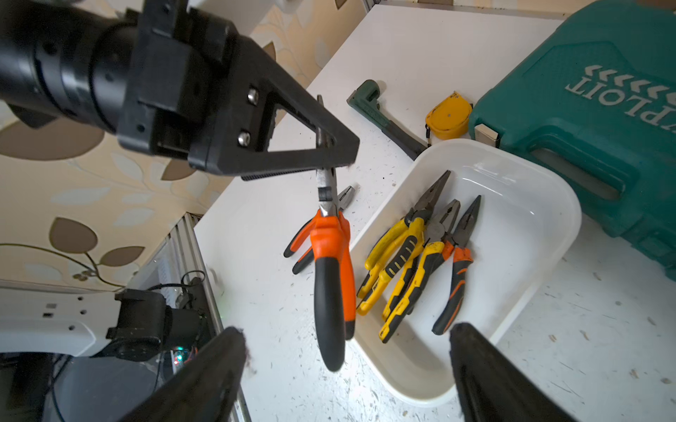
Q: Placing a thin print of this photo face down on a lightbox and looking down through the paper, which side would the white storage box located at column 512, row 204 appear on: right or left? Answer in JSON.
A: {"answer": "left"}
Q: To hide the yellow tape measure, which half of the photo should you cover, the right or left? Answer in JSON.
A: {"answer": "right"}
Q: Could the gripper sweep through the whole right half of the photo and hit the yellow tape measure? Answer in JSON.
A: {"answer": "yes"}
